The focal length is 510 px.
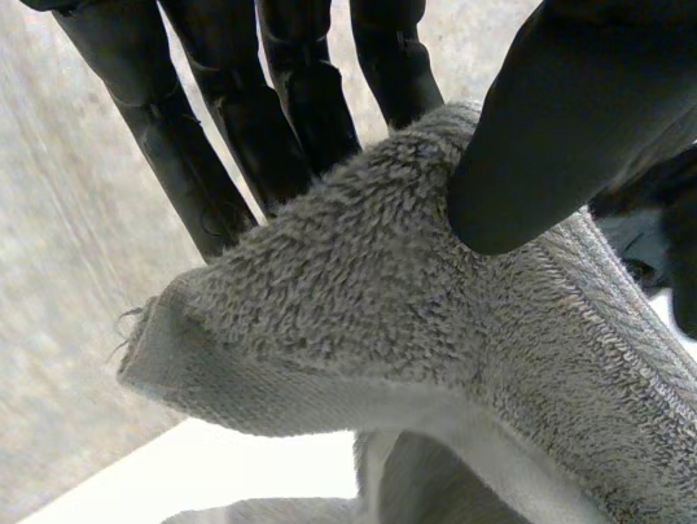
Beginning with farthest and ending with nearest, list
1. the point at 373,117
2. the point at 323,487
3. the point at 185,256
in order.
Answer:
the point at 373,117
the point at 185,256
the point at 323,487

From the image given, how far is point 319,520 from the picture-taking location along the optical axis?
38.9cm

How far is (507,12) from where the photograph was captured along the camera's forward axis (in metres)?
1.030

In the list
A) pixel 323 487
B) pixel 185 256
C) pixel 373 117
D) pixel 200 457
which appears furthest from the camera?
pixel 373 117

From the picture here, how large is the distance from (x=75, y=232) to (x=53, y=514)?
1.065 feet

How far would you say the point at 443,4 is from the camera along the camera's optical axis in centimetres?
94.0

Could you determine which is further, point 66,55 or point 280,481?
point 66,55

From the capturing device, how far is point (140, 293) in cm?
66.6

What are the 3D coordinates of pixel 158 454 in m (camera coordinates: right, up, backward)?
(-0.231, -0.235, -0.625)

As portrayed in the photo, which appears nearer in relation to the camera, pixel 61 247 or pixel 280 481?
pixel 280 481

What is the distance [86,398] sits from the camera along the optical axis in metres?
0.633

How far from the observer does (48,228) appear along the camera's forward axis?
611mm

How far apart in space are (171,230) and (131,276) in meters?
0.079

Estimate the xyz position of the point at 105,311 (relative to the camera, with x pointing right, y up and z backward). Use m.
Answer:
(-0.302, -0.062, -0.644)

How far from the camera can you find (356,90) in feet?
2.753

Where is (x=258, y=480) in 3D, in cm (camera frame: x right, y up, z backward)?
(-8.5, -20.7, -48.4)

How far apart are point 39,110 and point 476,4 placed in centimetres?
78.9

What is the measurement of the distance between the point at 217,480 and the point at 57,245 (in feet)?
1.105

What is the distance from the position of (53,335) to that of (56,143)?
0.748 ft

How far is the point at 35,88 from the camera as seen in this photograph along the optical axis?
0.603 metres

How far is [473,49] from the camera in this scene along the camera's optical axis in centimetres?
97.9

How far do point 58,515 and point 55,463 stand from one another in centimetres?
6.3

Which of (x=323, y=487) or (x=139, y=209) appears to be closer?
(x=323, y=487)
